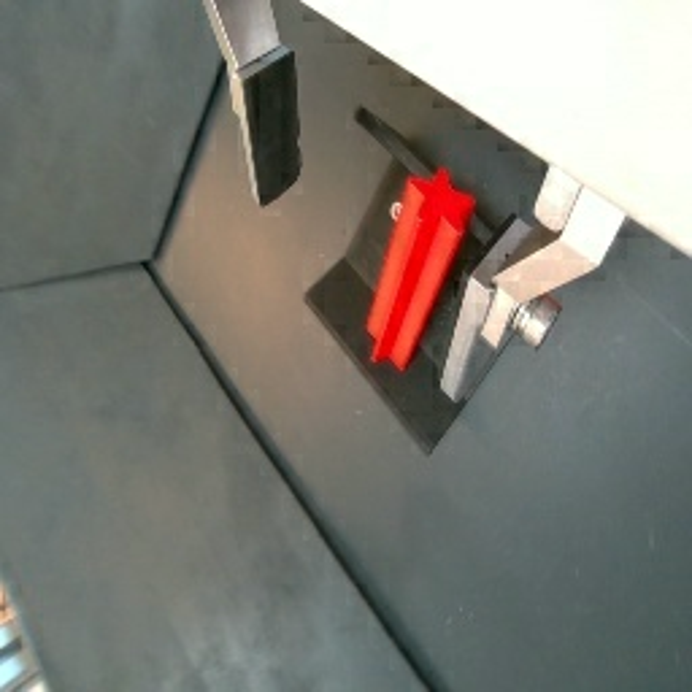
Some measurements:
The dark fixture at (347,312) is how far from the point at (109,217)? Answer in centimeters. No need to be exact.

26 centimeters

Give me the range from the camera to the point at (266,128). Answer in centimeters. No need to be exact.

15 centimeters

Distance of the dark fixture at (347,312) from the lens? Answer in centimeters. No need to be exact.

30 centimeters

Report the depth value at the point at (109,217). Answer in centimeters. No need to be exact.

40 centimeters

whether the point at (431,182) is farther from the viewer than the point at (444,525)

no

